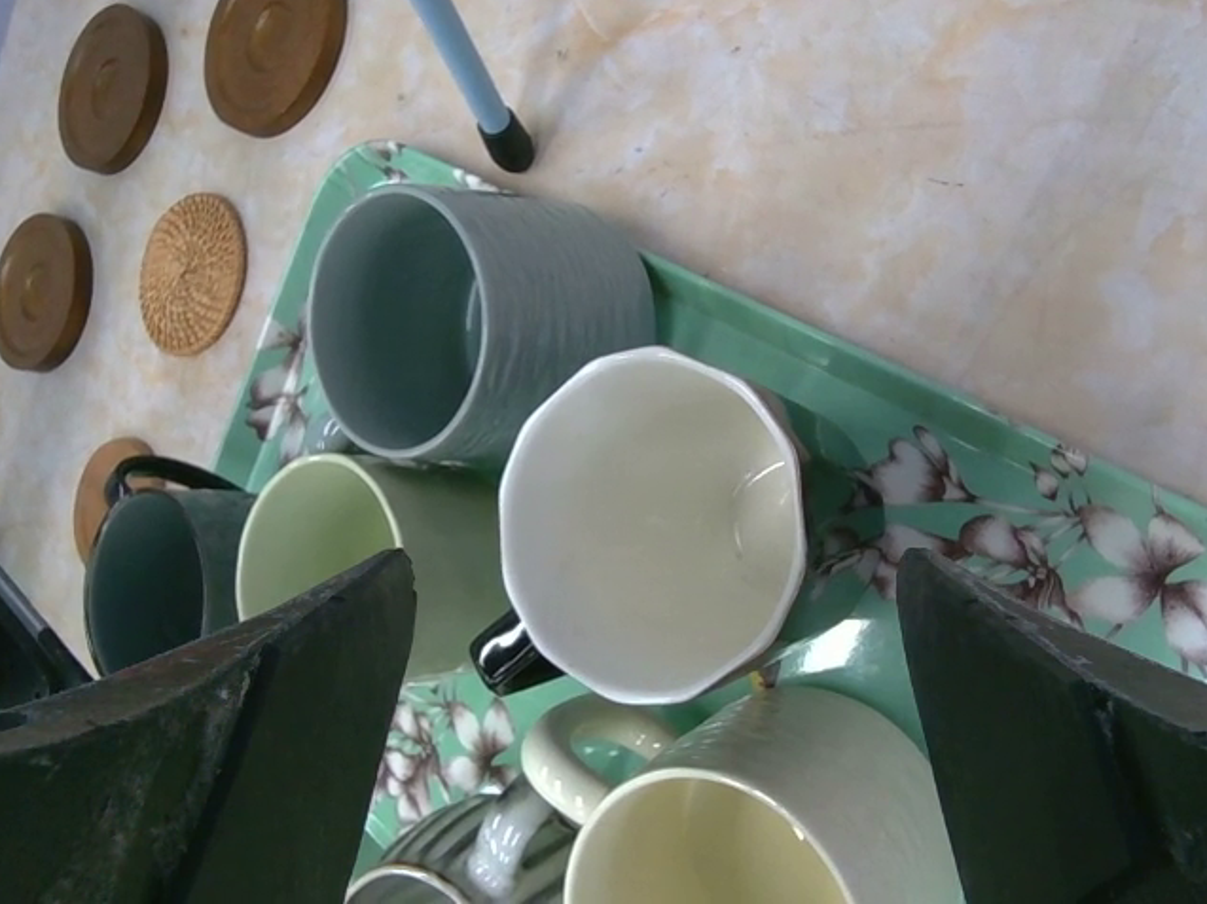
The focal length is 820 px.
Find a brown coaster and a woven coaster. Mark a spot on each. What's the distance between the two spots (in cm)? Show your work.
Brown coaster: pixel (277, 33), depth ≈ 45.2 cm
Woven coaster: pixel (194, 260), depth ≈ 47.8 cm
Offset across the image ≈ 13.6 cm
Depth offset = 47.8 − 45.2 = 2.6 cm
Total distance = √(offset across the image² + depth offset²) = √(13.6² + 2.6²) = 13.8 cm
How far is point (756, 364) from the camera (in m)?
0.306
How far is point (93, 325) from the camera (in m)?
0.539
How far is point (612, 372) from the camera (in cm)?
20.0
